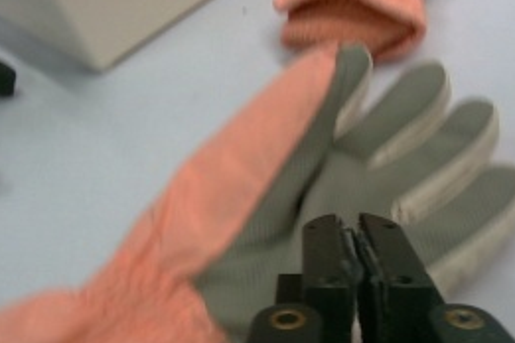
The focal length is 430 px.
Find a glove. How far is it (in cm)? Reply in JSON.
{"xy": [377, 18], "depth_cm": 22.8}
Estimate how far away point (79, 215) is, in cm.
22.0
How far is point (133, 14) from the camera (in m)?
0.28
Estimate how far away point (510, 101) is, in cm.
21.8
